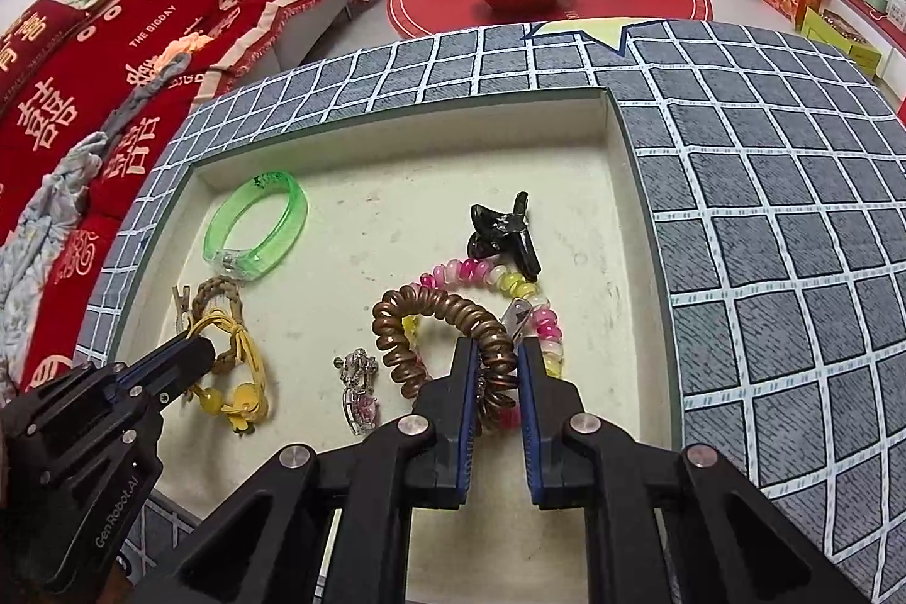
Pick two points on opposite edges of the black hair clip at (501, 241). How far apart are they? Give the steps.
Real size ≈ 2.7 cm
Edges: (468, 247), (530, 236)
Apparent size = sqrt((530 - 468)^2 + (247 - 236)^2) = 63 px
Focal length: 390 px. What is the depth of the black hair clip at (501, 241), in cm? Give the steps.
Distance from the camera = focal length * real size / apparent size = 390 * 2.7 / 63 = 16.7 cm
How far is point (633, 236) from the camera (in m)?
0.15
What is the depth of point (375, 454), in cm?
6.5
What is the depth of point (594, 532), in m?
0.05
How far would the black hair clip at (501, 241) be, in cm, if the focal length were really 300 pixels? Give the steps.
Distance from the camera = focal length * real size / apparent size = 300 * 2.7 / 63 = 12.9 cm
